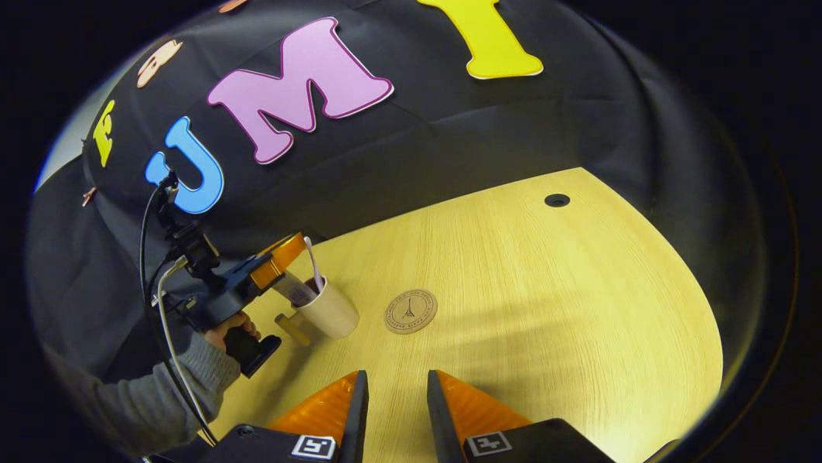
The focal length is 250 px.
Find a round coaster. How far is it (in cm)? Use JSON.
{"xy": [412, 308], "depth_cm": 38.5}
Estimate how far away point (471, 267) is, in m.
0.39
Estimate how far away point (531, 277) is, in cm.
31.5
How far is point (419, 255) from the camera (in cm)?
48.8
